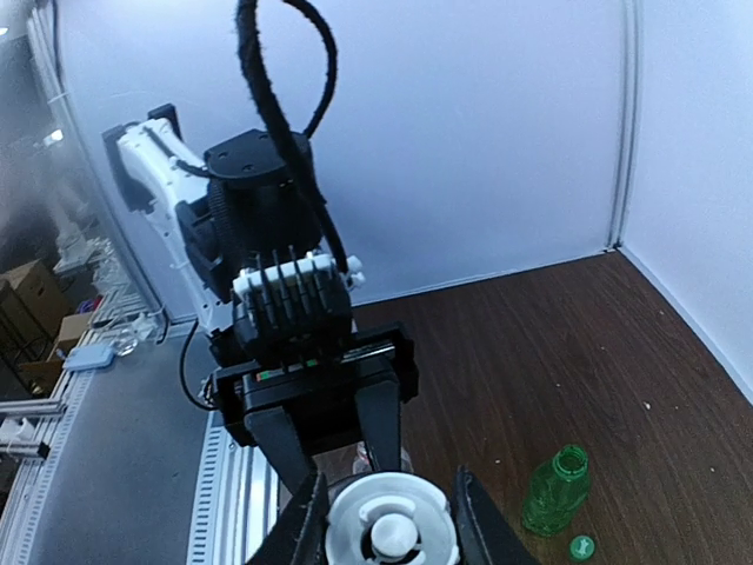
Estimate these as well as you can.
Query: Which one, the green bottle or the green cap near 581,546, is closer to the gripper's fingertips?
Result: green bottle
Query: Is the green bottle found to the left or right of the white cap near 393,532 in this wrist-cam image?
Result: right
Query: The white cap near 393,532 is fixed in place. Closer to the camera or farther from it: which way does the green cap near 581,546 have to go to reach it?
Result: closer
